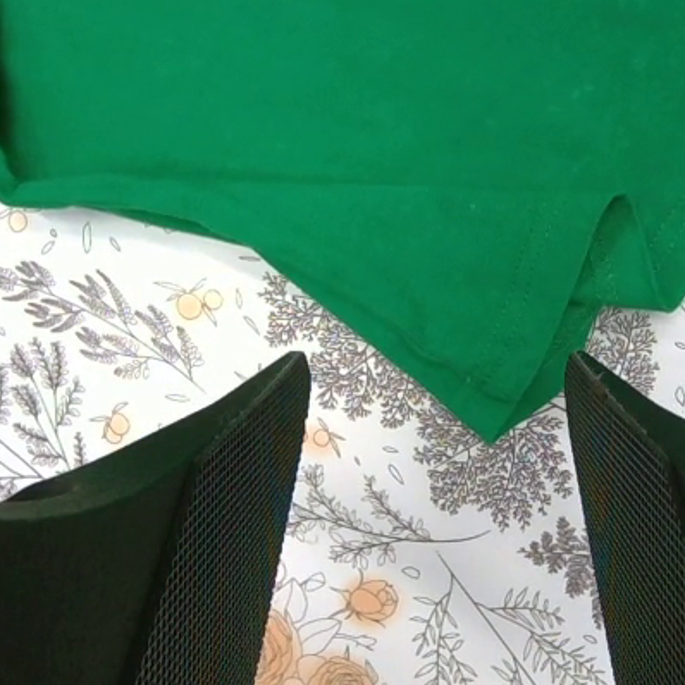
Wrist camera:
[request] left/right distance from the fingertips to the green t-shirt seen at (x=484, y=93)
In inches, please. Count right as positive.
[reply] 0.7
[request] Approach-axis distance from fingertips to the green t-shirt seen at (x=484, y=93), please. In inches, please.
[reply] 5.3
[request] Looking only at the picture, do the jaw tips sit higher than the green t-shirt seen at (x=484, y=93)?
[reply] no
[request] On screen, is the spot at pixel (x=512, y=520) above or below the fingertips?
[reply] below
